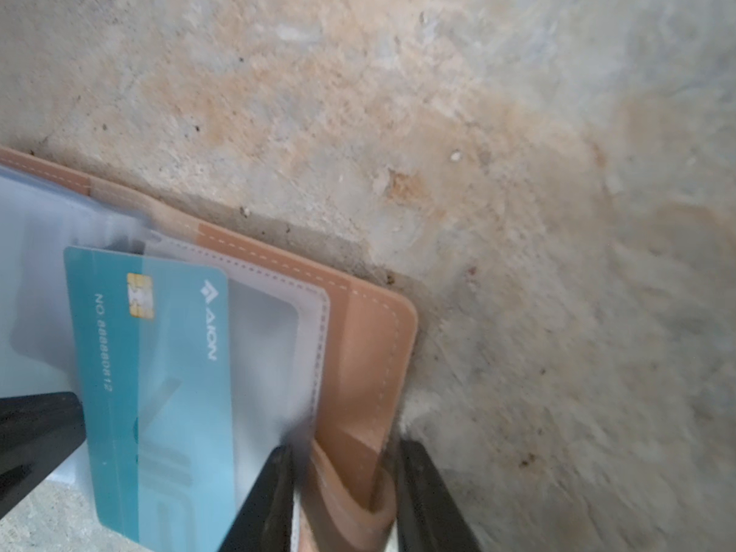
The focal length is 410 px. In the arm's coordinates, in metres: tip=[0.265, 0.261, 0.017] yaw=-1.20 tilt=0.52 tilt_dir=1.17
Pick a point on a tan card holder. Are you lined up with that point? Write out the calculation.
Tan card holder: at (350, 501)
Going straight down, the gripper lands at: (354, 454)
Error right in the image ~ 0.001 m
Error up in the image ~ -0.009 m
Image right, in the arm's axes = (cos(yaw), sin(yaw)) = (cos(-1.20), sin(-1.20)) = (0.362, -0.932)
Image up, in the arm's axes = (-sin(yaw), cos(yaw)) = (0.932, 0.362)
Move = error right * image right + error up * image up = 0.001 * (0.362, -0.932) + (-0.009) * (0.932, 0.362) = (-0.008, -0.004) m
New position = tip + move = (0.265, 0.261) + (-0.008, -0.004) = (0.257, 0.257) m
Distance to move = sqrt((-0.008)**2 + (-0.004)**2) = 0.009 m
Lined up (within 0.02 m)? 0.009 < 0.02, so yes
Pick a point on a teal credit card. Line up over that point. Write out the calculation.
Teal credit card: at (148, 306)
Going straight down, the gripper lands at: (354, 454)
Error right in the image ~ -0.060 m
Error up in the image ~ 0.028 m
Image right, in the arm's axes = (cos(yaw), sin(yaw)) = (cos(-1.20), sin(-1.20)) = (0.362, -0.932)
Image up, in the arm's axes = (-sin(yaw), cos(yaw)) = (0.932, 0.362)
Move = error right * image right + error up * image up = -0.060 * (0.362, -0.932) + 0.028 * (0.932, 0.362) = (0.004, 0.066) m
New position = tip + move = (0.265, 0.261) + (0.004, 0.066) = (0.269, 0.327) m
Distance to move = sqrt(0.004**2 + 0.066**2) = 0.066 m
Lined up before moving (within 0.02 m)? 0.066 >= 0.02, so no
